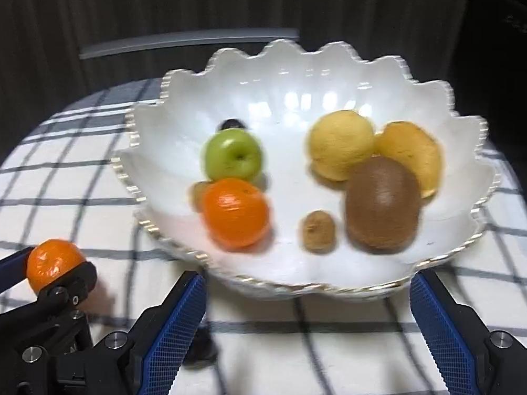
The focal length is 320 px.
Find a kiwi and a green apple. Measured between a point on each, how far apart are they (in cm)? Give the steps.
Kiwi: pixel (382, 201), depth: about 20.2 cm
Green apple: pixel (231, 153), depth: about 22.9 cm
Gap across the image: about 10.8 cm
Depth gap = 22.9 - 20.2 = 2.7 cm
Straight-line distance = sqrt(gap across the image^2 + depth gap^2) = sqrt(10.8^2 + 2.7^2) = 11.1 cm
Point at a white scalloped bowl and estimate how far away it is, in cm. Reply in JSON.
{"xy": [281, 89], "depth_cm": 33.1}
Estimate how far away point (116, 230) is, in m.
0.230
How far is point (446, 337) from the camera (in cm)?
8.0
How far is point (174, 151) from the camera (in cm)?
25.7
